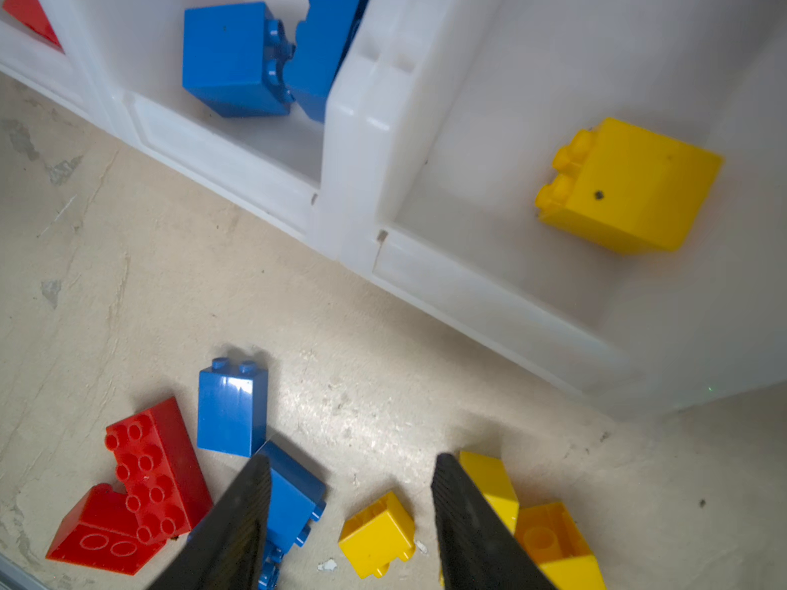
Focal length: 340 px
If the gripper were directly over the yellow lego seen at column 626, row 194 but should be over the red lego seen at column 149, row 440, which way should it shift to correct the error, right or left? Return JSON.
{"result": "left"}
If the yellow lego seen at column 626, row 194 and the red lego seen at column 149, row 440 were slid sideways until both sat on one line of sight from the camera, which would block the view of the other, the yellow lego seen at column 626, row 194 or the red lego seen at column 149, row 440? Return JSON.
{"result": "the yellow lego"}
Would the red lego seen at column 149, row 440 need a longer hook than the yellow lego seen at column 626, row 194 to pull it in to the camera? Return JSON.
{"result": "yes"}
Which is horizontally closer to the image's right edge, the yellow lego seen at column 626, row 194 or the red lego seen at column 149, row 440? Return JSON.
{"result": "the yellow lego"}
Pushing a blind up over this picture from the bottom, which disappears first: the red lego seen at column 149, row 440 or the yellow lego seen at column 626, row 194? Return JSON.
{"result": "the red lego"}
